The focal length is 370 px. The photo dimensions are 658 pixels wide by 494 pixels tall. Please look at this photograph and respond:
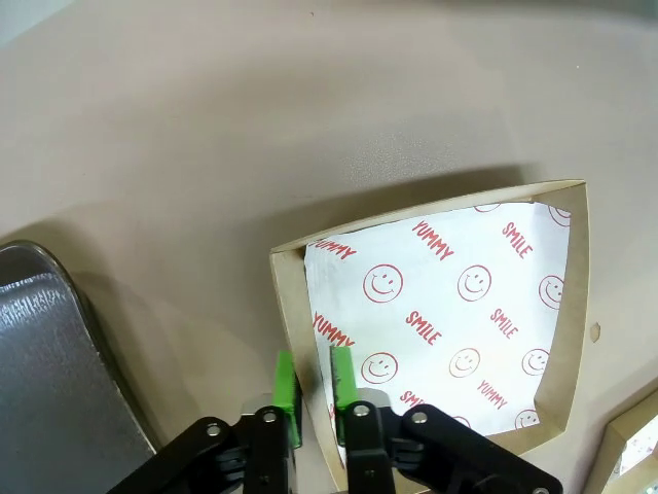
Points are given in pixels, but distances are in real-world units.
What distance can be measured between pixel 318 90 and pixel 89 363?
0.169 meters

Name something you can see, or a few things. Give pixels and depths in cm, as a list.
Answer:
- paper box [451,308]: 17.0 cm

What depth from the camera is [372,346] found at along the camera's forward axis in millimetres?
174

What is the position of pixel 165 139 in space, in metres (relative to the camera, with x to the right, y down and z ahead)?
(-0.067, -0.049, 0.144)

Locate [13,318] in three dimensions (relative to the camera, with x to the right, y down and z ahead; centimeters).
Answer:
(-16.4, 3.4, 14.8)

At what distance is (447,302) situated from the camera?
169mm

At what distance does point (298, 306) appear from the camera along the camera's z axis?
0.488 feet

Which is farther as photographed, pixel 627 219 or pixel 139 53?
pixel 627 219

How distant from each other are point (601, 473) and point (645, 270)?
0.595ft

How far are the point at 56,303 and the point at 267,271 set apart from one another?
0.107m

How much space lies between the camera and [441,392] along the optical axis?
181mm

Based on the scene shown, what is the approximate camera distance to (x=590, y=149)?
0.164 m

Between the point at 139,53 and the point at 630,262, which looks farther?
the point at 630,262

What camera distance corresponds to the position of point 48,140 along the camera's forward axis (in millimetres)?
137

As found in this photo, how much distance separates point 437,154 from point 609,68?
0.135 meters

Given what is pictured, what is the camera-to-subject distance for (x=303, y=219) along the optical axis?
0.159 m

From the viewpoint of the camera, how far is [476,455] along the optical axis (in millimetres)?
76

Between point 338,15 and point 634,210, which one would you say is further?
point 634,210
